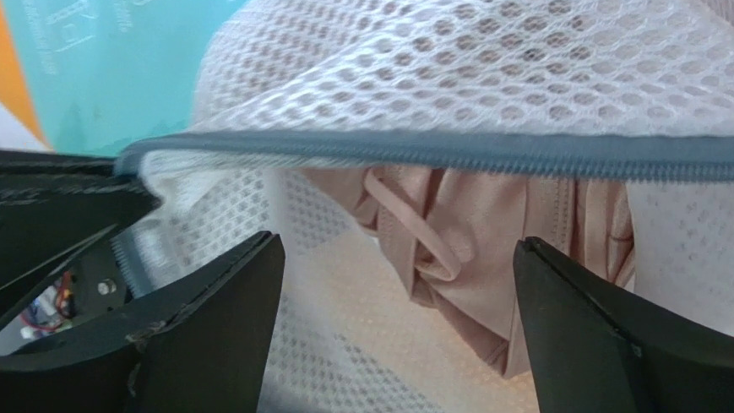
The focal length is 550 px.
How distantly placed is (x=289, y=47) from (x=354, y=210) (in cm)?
9.1

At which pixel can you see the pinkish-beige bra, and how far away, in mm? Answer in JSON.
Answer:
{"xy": [473, 228], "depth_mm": 200}

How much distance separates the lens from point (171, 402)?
0.286 ft

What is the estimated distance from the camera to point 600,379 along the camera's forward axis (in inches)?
3.42

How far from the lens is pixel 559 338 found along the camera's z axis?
109 mm

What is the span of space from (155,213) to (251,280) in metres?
0.048

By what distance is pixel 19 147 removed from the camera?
38.8 centimetres

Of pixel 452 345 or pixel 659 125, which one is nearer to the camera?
pixel 659 125

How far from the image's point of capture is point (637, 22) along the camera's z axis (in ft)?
0.284

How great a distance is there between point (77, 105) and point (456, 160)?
309 mm

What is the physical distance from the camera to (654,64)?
86mm

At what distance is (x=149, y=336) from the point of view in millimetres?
84

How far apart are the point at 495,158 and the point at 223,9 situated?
0.716 feet

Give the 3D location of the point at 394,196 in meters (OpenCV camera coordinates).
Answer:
(0.011, -0.004, 0.202)

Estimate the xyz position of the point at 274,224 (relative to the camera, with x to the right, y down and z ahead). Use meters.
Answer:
(-0.028, 0.005, 0.170)

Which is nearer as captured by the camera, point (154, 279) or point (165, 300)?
point (165, 300)

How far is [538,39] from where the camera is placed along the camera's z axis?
0.092 meters
